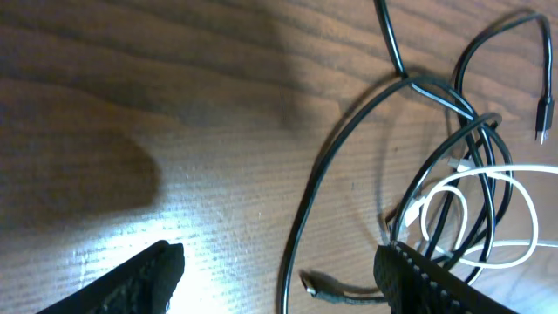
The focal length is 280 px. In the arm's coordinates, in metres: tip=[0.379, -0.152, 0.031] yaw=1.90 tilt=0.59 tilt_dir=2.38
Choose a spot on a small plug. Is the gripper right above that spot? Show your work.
Small plug: at (545, 108)
Going straight down, the gripper lands at: (233, 216)
Offset right in the picture ≈ 0.304 m
Offset up in the picture ≈ 0.048 m
Picture right, in the arm's axes = (cos(yaw), sin(yaw)) = (cos(1.90), sin(1.90)) = (-0.323, 0.946)
Picture up, in the arm's axes = (-sin(yaw), cos(yaw)) = (-0.946, -0.323)
Move = offset right * picture right + offset up * picture up = 0.304 * (-0.323, 0.946) + 0.048 * (-0.946, -0.323) = (-0.144, 0.272) m
New position = tip + move = (0.379, -0.152) + (-0.144, 0.272) = (0.235, 0.120) m
Distance to move = sqrt((-0.144)^2 + 0.272^2) = 0.308 m
Lined up (within 0.02 m)? 0.308 >= 0.02, so no
